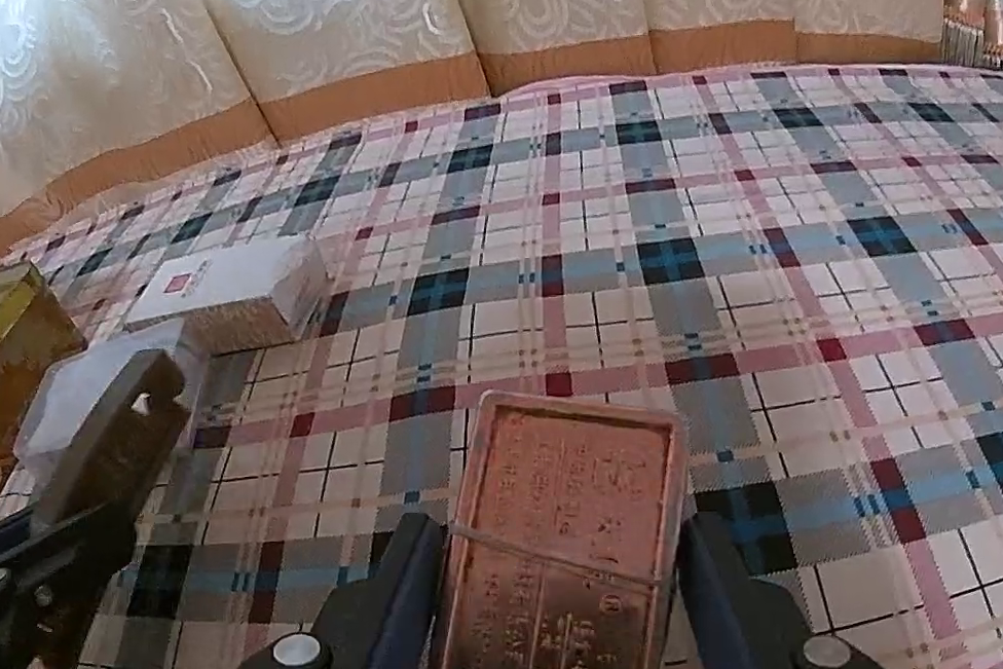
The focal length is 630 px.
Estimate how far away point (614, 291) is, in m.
0.21
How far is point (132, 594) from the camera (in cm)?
15.2
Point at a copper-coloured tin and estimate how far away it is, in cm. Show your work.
Location: (551, 585)
Opposite edges: (446, 574), (670, 605)
Apparent size = √((670 − 446)² + (605 − 574)²) = 226 px
Actual size ≈ 4.0 cm
Distance from the camera = focal length × actual size ÷ apparent size = 630 × 4.0 ÷ 226 = 11.2 cm
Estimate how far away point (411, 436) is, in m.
0.18
